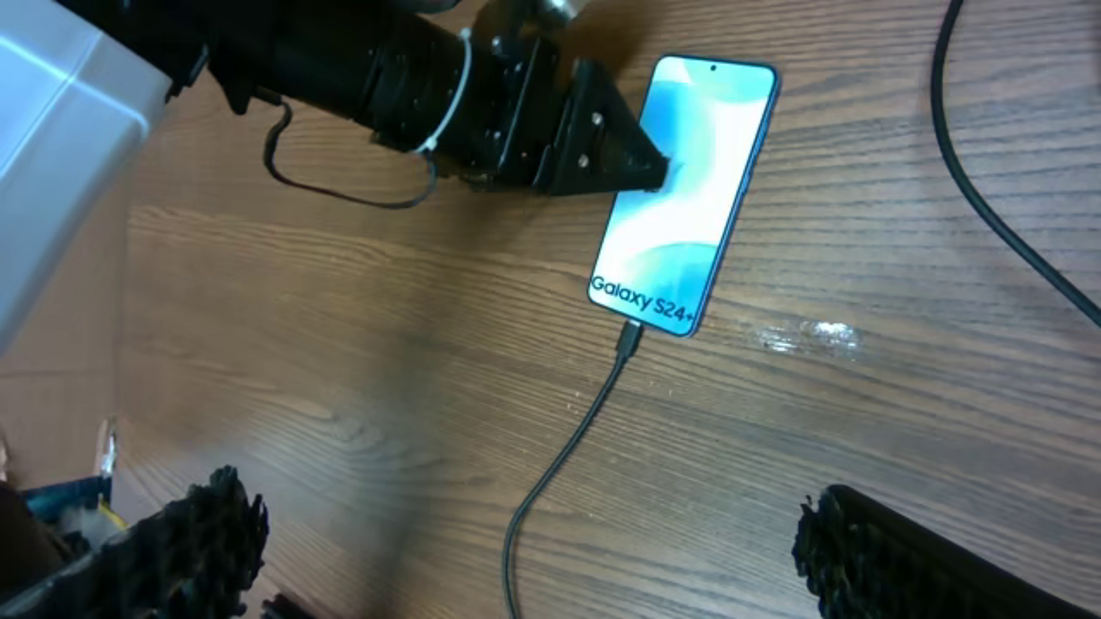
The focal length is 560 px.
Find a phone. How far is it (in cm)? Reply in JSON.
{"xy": [709, 104], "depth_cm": 31.7}
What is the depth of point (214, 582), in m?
0.081
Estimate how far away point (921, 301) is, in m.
0.272
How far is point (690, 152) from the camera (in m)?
0.323
